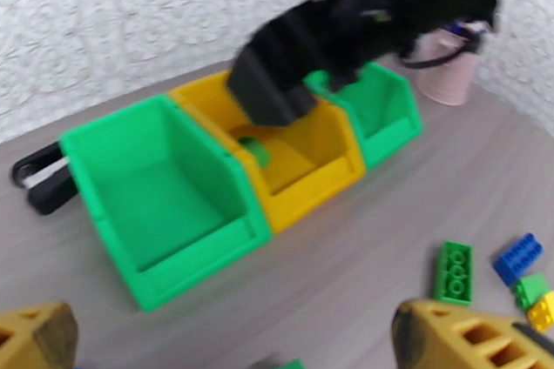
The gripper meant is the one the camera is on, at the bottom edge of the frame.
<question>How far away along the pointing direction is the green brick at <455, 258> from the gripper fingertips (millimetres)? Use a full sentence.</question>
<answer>In the pointing direction, the distance still to close between the jaws and the green brick at <455, 258> is 138 mm.</answer>
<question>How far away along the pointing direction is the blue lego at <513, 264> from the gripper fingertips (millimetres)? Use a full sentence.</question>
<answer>In the pointing direction, the distance still to close between the jaws and the blue lego at <513, 264> is 112 mm.</answer>
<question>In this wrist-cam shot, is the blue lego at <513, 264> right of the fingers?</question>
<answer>yes</answer>
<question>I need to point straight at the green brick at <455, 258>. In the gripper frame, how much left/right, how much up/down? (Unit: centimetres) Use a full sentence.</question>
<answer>To center the green brick at <455, 258> on the tool axis, the gripper moves 20.8 cm to the right and 12.7 cm down.</answer>
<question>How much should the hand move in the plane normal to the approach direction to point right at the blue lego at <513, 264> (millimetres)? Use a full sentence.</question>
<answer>In the gripper frame, pointing the fingers straight at the blue lego at <513, 264> calls for a shift of 275 mm to the right and 126 mm down.</answer>
